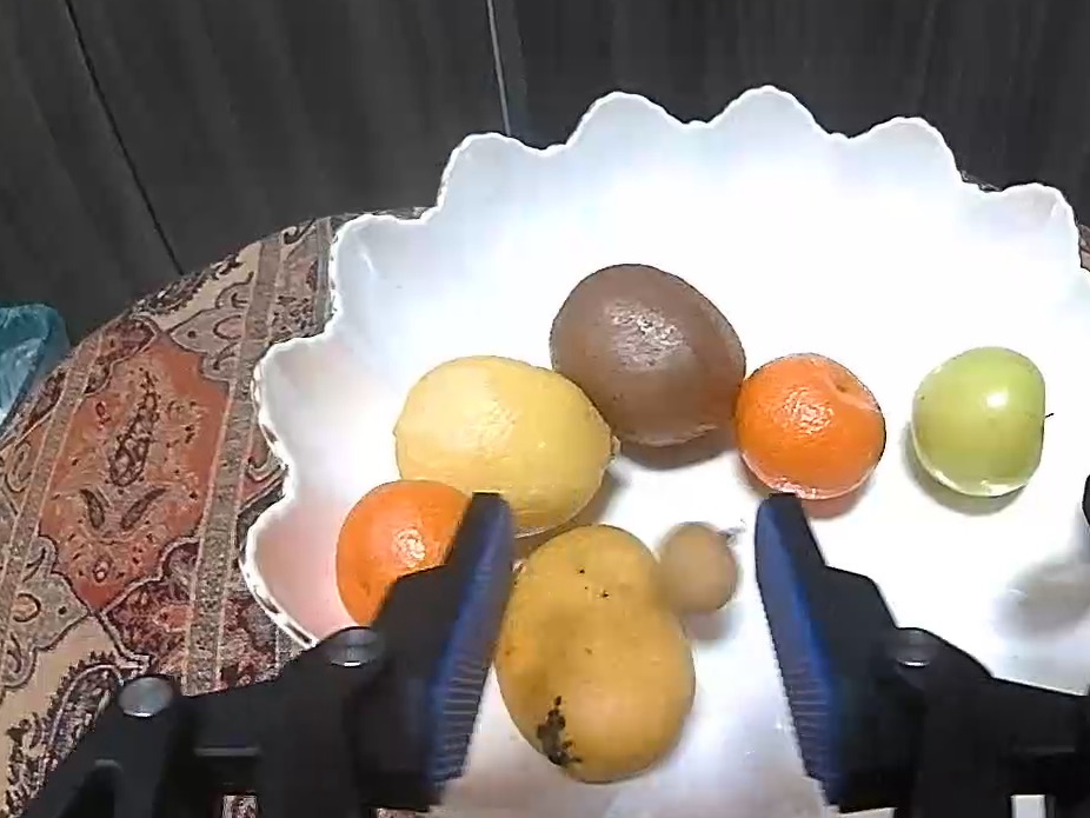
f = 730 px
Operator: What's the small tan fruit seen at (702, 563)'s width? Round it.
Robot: In reality, the small tan fruit seen at (702, 563) is 2 cm wide.
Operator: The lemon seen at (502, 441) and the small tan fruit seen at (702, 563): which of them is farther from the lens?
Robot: Checking the lemon seen at (502, 441) against the small tan fruit seen at (702, 563), the farther from the camera turns out to be the lemon.
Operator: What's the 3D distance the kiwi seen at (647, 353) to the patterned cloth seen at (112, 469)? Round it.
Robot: The Euclidean distance from the kiwi seen at (647, 353) to the patterned cloth seen at (112, 469) measures 23 cm.
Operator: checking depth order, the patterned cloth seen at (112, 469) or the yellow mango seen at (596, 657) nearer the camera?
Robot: Between the patterned cloth seen at (112, 469) and the yellow mango seen at (596, 657), the one that comes first in depth is the yellow mango.
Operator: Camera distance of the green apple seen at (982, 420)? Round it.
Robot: The depth of the green apple seen at (982, 420) is 20 cm.
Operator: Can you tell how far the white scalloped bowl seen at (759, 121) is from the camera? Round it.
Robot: The distance between the lens and the white scalloped bowl seen at (759, 121) is 29 cm.
